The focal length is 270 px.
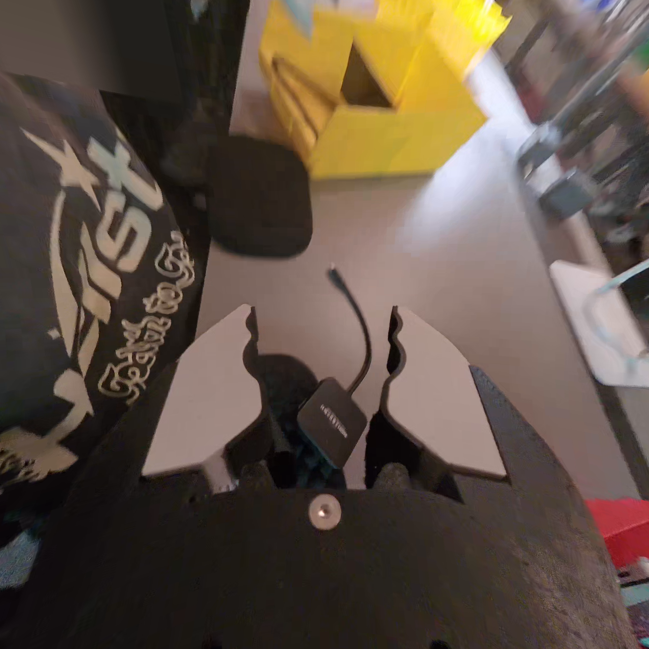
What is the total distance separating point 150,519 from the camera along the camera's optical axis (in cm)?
5.2

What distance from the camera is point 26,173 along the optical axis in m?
0.181

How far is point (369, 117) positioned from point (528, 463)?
39.0cm

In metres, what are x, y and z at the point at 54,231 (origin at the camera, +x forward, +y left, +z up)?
(0.191, 0.190, 0.065)

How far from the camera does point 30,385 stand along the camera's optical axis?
0.179 metres

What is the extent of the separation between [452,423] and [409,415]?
0.035 ft

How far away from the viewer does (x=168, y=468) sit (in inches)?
2.38

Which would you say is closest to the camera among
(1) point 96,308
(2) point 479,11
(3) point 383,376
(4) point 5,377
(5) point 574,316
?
(4) point 5,377

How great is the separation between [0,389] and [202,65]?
89.0cm

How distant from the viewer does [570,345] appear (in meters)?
0.433

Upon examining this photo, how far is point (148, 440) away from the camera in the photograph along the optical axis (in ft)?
0.216

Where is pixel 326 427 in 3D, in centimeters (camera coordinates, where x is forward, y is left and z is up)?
(23.6, -0.2, -8.9)

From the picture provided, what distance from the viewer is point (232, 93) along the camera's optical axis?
2.107 feet

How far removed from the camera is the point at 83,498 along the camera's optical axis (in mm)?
55

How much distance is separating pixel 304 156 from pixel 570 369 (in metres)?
0.500

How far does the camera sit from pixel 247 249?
31.2 cm

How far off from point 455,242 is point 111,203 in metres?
0.454

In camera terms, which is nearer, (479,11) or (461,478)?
(461,478)

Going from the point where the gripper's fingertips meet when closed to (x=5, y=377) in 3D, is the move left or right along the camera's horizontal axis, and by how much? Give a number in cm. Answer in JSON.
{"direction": "left", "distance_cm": 19.5}

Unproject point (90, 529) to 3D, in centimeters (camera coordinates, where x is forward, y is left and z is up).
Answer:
(5.1, 4.3, -3.8)

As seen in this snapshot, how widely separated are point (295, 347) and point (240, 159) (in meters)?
0.251

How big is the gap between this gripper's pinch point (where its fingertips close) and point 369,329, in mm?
193

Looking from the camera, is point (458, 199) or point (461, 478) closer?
point (461, 478)

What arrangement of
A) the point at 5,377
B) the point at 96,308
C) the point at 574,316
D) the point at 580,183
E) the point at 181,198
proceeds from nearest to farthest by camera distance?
the point at 5,377 < the point at 96,308 < the point at 181,198 < the point at 574,316 < the point at 580,183

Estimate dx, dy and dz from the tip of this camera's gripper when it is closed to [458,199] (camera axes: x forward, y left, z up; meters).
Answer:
(0.347, -0.242, 0.217)

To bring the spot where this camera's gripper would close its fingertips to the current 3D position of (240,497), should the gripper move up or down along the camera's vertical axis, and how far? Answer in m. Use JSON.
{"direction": "down", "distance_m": 0.041}

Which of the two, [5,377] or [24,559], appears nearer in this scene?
[5,377]
